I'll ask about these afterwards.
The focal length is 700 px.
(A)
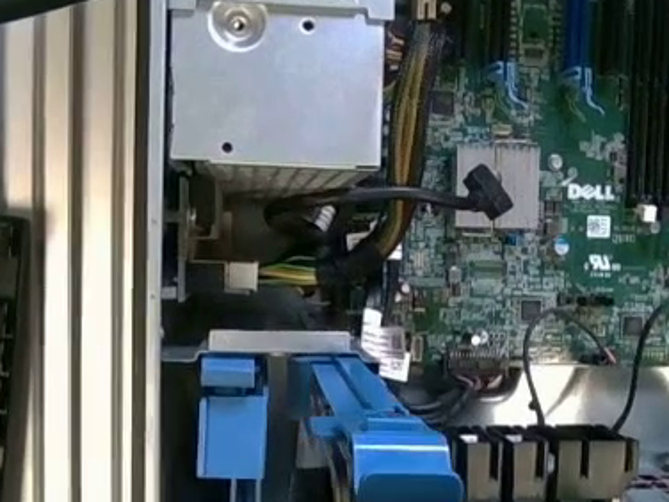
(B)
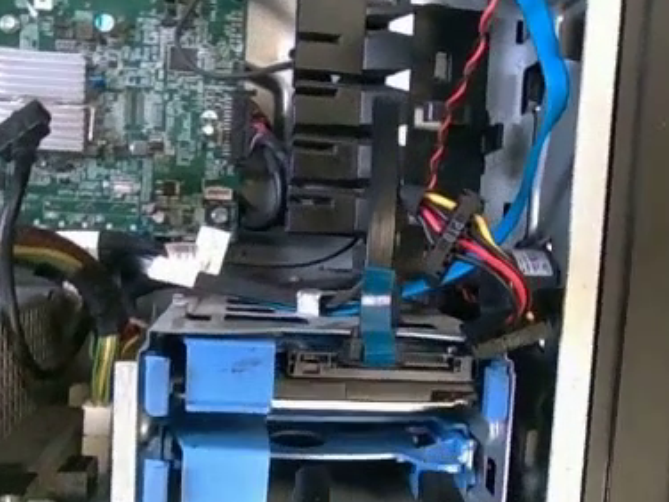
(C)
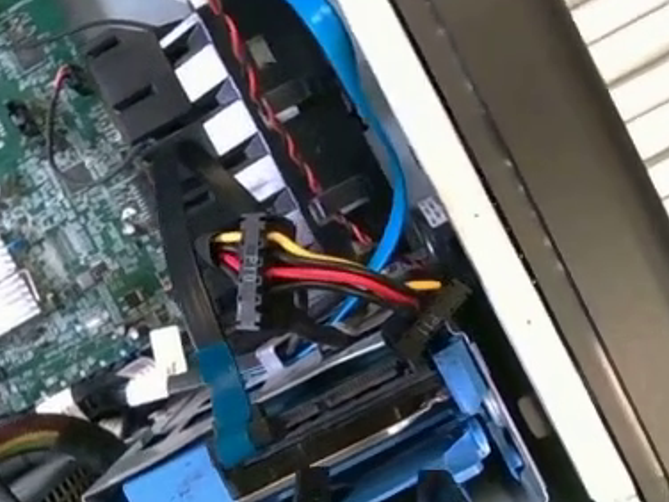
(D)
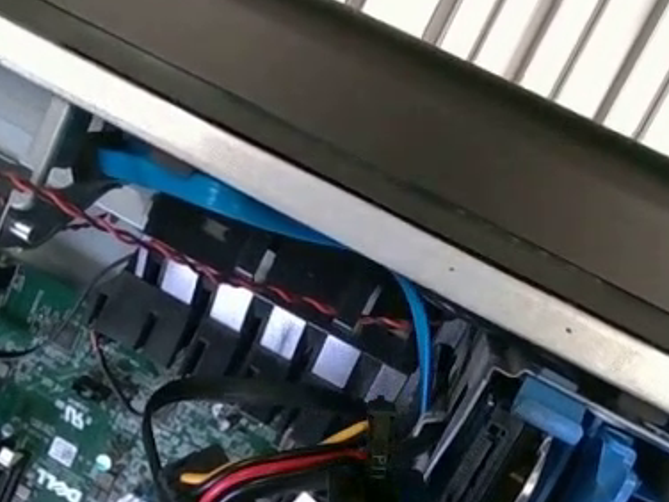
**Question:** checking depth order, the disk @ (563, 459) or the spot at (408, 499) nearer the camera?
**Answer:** spot at (408, 499)

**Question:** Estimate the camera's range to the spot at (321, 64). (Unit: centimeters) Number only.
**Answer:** 15.9

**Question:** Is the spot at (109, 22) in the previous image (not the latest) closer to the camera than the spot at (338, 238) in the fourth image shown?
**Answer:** No

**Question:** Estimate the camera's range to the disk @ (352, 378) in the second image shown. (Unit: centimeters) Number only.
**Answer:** 22.1

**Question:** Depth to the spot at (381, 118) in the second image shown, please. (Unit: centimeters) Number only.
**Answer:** 20.5

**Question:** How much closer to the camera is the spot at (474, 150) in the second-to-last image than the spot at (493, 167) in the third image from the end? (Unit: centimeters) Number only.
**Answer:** 10.8

